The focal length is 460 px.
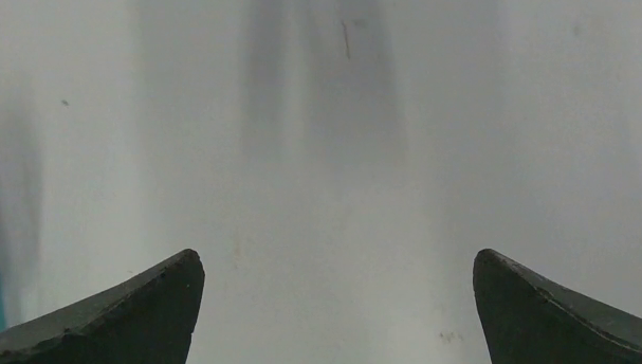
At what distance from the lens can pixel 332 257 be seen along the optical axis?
0.818 ft

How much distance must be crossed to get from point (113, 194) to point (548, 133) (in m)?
0.254

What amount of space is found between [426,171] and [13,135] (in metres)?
0.249

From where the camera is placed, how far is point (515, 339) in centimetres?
10.9

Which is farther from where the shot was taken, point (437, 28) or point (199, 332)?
point (437, 28)

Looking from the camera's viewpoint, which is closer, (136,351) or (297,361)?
(136,351)

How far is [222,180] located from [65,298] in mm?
109

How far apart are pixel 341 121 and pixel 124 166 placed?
130 millimetres

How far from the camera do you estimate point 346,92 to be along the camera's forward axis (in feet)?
0.902

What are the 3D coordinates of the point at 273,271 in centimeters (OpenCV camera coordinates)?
(-2.6, 4.9, 24.9)

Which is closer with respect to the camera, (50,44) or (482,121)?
(482,121)

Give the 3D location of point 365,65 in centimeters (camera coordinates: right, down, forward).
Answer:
(2.7, -7.0, 27.9)

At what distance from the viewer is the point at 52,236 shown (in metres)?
0.264

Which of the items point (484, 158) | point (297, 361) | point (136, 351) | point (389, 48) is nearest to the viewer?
point (136, 351)

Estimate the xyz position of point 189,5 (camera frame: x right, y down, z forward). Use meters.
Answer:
(-0.083, -0.112, 0.298)

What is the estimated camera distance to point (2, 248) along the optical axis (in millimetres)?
264

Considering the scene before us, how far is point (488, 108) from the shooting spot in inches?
10.47

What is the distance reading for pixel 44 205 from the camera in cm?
26.9

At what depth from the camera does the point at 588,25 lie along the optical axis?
27.6 centimetres

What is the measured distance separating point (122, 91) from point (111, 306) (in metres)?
0.217

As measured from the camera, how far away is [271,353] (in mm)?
238

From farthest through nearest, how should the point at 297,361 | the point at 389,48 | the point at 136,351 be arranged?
the point at 389,48, the point at 297,361, the point at 136,351

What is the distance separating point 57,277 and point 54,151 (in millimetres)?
75
